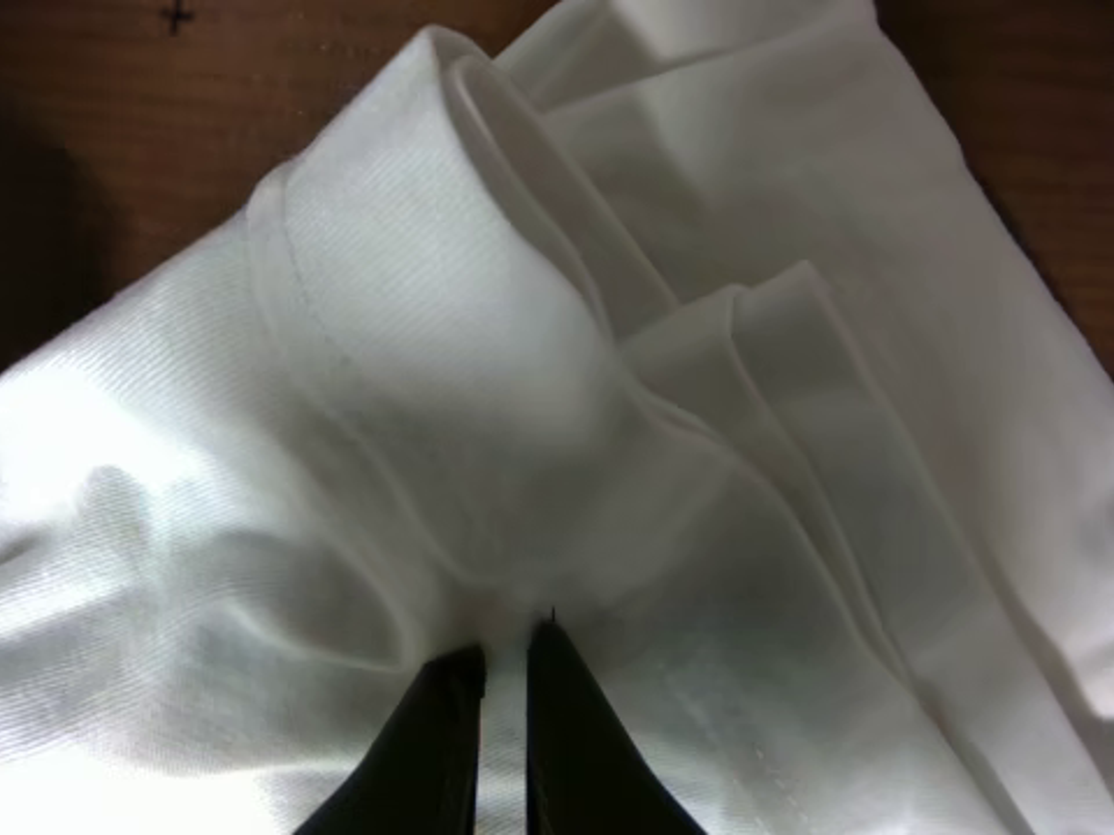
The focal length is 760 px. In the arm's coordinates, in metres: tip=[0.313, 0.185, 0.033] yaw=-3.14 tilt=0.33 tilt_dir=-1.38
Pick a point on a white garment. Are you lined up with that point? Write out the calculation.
White garment: pixel (616, 356)
Spot straight below the gripper: (503, 679)
Gap right in the image: about 0.014 m
Gap up in the image: about 0.042 m
Image right, in the arm's axes = (cos(yaw), sin(yaw)) = (cos(-3.14), sin(-3.14)) = (-1.000, -0.002)
Image up, in the arm's axes = (-sin(yaw), cos(yaw)) = (0.002, -1.000)
Move = gap right * image right + gap up * image up = 0.014 * (-1.000, -0.002) + 0.042 * (0.002, -1.000) = (-0.014, -0.042) m
Target = tip + move = (0.313, 0.185) + (-0.014, -0.042) = (0.299, 0.143) m
Distance to move = sqrt((-0.014)^2 + (-0.042)^2) = 0.044 m
Lined up (within 0.02 m)? 0.044 >= 0.02, so no
